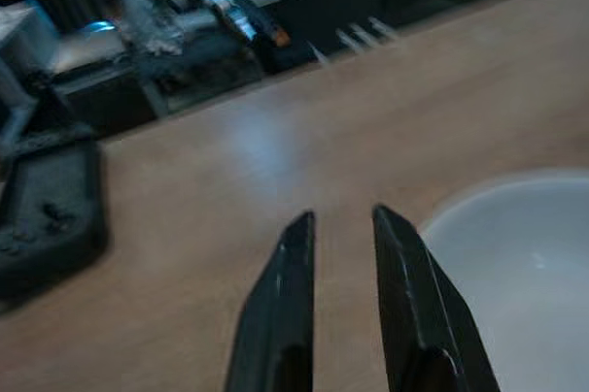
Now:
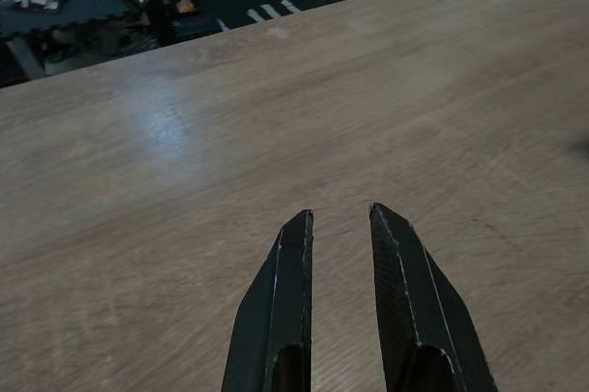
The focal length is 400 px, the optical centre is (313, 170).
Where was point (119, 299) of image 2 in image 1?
hidden
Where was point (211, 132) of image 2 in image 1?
[350, 152]
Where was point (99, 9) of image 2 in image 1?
[215, 50]
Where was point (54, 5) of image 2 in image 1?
[179, 51]
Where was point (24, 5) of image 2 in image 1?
[157, 54]
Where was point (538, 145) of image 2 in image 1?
out of view
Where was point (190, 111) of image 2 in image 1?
[327, 133]
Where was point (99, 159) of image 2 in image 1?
[255, 179]
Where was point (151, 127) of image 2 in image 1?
[295, 150]
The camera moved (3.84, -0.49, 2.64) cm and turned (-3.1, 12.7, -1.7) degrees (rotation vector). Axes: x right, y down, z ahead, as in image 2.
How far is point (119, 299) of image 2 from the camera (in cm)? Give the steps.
Same point in image 1: hidden, so can't triangulate
Depth ≈ 22.1 cm
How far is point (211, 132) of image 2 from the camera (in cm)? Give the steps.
Same point in image 1: (350, 152)
Lens distortion: small
With the camera's turn undone = (350, 152) rotated by (3.1, -12.7, 1.7) degrees = (262, 130)
Disparity in x = 262 − 211 = 51 px
Pixels from centre = 262 − 313 = -51 px
Depth = (focal length × move right − pixels from centre × move ahead) ÷ disparity = (400 × 3.84 − (-51) × 2.64) ÷ 51 = (1536 − (-134.64)) ÷ 51 = 1670.64 ÷ 51 = 32.8 cm
